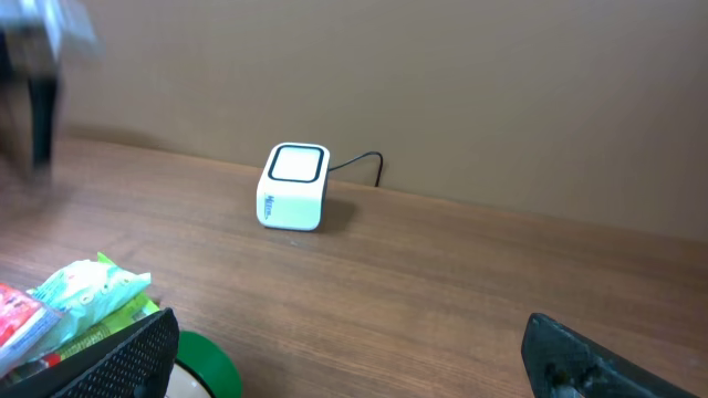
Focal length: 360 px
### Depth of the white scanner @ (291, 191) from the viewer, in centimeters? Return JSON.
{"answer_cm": 47.9}

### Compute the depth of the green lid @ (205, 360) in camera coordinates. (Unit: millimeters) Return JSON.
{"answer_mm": 228}

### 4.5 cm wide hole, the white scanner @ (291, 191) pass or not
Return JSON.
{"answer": false}

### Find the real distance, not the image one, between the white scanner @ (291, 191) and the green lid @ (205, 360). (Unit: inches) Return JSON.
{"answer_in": 10.8}

